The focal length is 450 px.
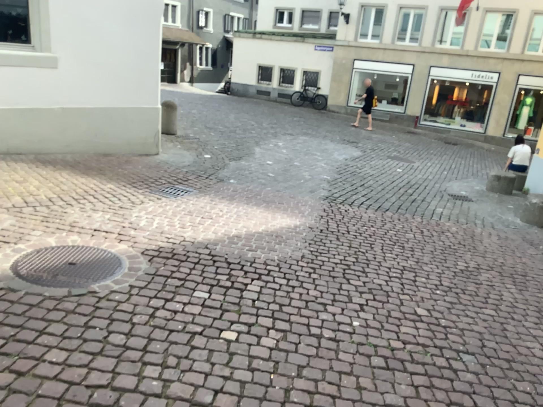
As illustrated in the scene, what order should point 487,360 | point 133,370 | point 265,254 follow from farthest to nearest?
point 265,254
point 487,360
point 133,370

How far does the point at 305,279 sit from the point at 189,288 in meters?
0.93

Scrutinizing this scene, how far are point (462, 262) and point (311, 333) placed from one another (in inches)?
95.6

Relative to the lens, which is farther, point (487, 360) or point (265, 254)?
point (265, 254)

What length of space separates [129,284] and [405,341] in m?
1.79

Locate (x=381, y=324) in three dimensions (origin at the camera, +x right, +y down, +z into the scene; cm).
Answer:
(74, 78, 289)

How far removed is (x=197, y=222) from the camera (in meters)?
4.40

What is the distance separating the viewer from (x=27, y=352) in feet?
7.01

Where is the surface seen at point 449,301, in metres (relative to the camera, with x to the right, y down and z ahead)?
(1.39, 0.74, 3.43)

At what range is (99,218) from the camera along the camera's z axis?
4.18m

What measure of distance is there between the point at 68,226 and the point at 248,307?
6.31 ft

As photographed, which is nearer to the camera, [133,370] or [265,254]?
[133,370]

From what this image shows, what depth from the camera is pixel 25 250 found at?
327cm

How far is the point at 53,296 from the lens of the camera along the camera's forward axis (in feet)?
8.81

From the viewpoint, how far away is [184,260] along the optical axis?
347 cm

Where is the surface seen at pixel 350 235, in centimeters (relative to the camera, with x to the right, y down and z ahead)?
(88, 34, 478)

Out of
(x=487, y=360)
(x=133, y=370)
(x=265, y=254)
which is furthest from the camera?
(x=265, y=254)

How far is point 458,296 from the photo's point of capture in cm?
354

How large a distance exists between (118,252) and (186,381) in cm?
164

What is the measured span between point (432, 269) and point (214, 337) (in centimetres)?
243

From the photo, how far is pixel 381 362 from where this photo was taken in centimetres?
245

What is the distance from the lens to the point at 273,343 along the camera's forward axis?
250 centimetres
